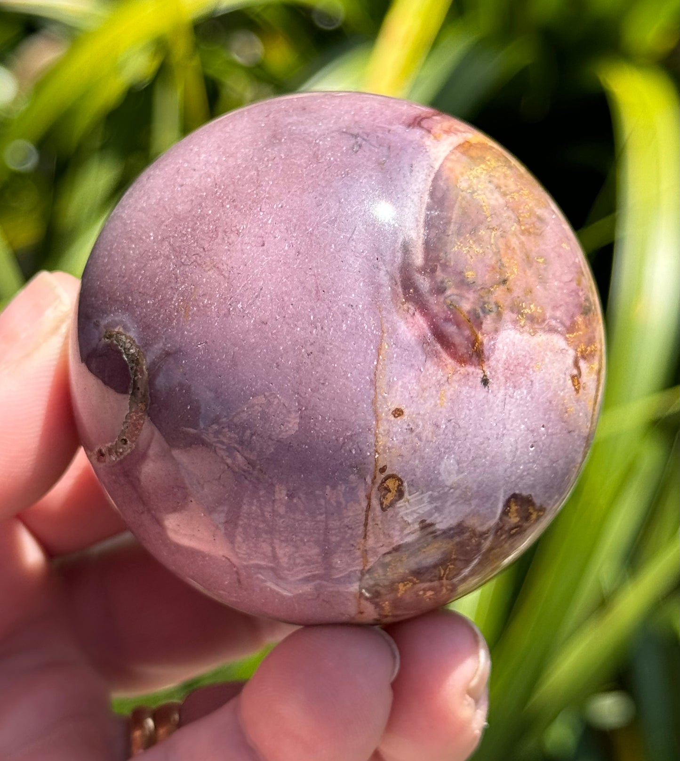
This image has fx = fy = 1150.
i need the depth for the purple sphere at (x=338, y=359)

12.6cm

To pick up the purple sphere at (x=338, y=359), how wide is it across?

6.0cm

